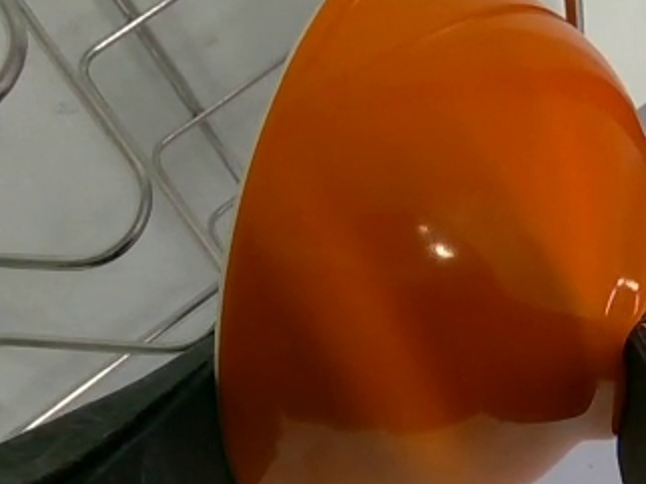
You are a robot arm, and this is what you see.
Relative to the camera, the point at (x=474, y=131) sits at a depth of 4.5 inches.
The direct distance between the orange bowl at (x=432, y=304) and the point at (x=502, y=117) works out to 1.2 inches.
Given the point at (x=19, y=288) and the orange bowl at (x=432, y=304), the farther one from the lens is the point at (x=19, y=288).
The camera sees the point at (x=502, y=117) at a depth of 4.5 inches.
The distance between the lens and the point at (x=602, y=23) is 11.3 inches.
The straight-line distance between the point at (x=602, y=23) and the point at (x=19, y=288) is 8.6 inches.
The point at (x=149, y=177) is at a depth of 8.9 inches.
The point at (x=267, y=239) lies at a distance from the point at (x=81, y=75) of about 4.3 inches.
